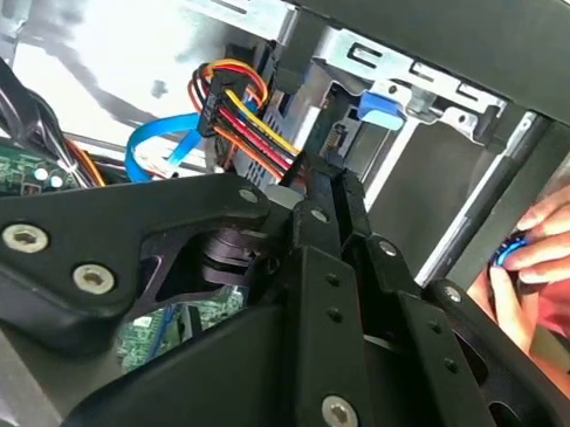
1. What's the distance from my viewpoint to the spot at x=402, y=18?
A) 30.9 cm B) 14.5 cm
B
2. what depth is the spot at x=270, y=89 at
A) 6.0 cm B) 23.2 cm C) 3.1 cm D) 11.8 cm
B
3. What distance separates the spot at x=179, y=243 from the camera?
A) 17.1 cm B) 5.4 cm C) 9.6 cm
C
